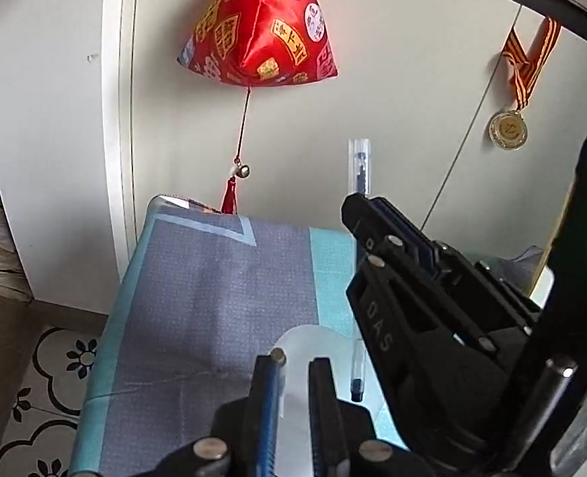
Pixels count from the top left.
The distance between the lens and pixel column 265, row 221 is 46 cm.
From where the picture was taken, pixel column 569, row 85 is about 53 cm away.
The distance from the camera to pixel column 3, row 103 exceeds that to pixel column 250, row 418 by 41 cm.
